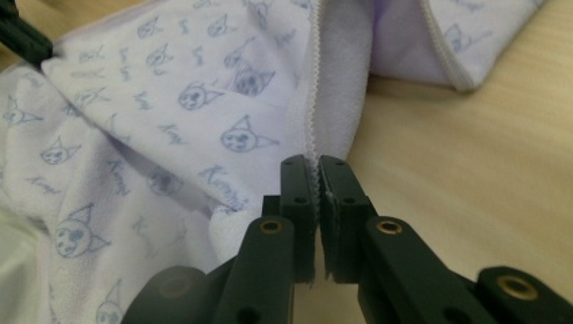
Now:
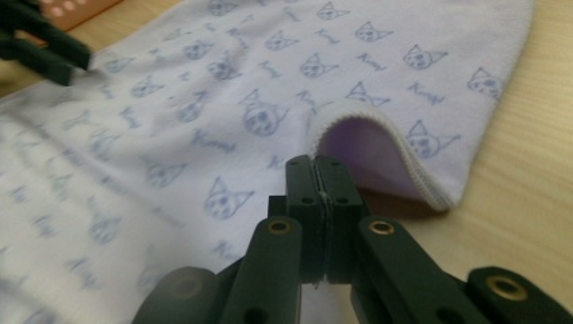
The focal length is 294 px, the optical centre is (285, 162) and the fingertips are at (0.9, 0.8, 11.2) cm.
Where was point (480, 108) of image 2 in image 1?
[517, 11]
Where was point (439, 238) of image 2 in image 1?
[464, 112]
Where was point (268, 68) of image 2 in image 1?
out of view
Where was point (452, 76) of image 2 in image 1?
out of view
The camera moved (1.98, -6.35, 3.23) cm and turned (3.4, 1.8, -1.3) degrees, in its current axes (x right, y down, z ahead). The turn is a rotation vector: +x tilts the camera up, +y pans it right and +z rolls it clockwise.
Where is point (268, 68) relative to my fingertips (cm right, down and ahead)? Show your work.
Match in image 1: out of view, so can't triangulate
Estimated depth ~ 22.8 cm
Right of the camera = (x - centre x) * depth / focal length = (268 - 285) * 22.8 / 294 = -1.3 cm
Down from the camera = (y - centre y) * depth / focal length = (68 - 162) * 22.8 / 294 = -7.3 cm
Offset = (right, down, depth) - fingertips = (-1.3, -7.3, 22.8) - (0.9, 0.8, 11.2) = (-2.2, -8.1, 11.6) cm
Is that point where the fingertips would close? no
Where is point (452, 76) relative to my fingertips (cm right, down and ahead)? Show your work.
Match in image 1: out of view, so can't triangulate
Estimated depth ~ 18.4 cm
Right of the camera = (x - centre x) * depth / focal length = (452 - 285) * 18.4 / 294 = 10.5 cm
Down from the camera = (y - centre y) * depth / focal length = (76 - 162) * 18.4 / 294 = -5.4 cm
Offset = (right, down, depth) - fingertips = (10.5, -5.4, 18.4) - (0.9, 0.8, 11.2) = (9.6, -6.2, 7.2) cm
Is that point where the fingertips would close? no
